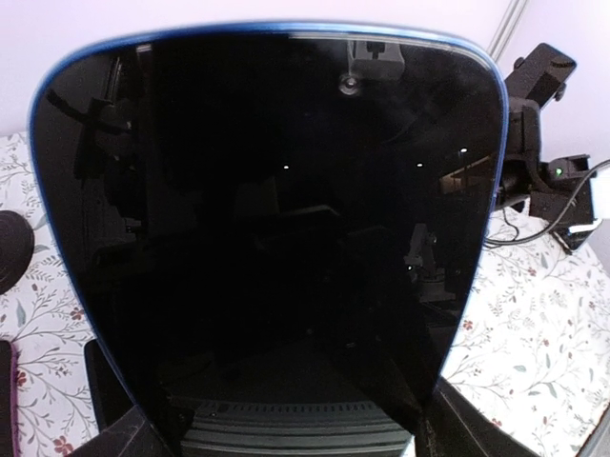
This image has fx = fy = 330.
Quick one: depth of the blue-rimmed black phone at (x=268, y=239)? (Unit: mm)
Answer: I'd say 55 mm.
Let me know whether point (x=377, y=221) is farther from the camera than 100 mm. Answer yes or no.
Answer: No.
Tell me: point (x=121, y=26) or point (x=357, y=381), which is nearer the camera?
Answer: Point (x=357, y=381).
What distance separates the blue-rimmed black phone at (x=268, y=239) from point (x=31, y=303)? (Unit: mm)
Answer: approx 335 mm
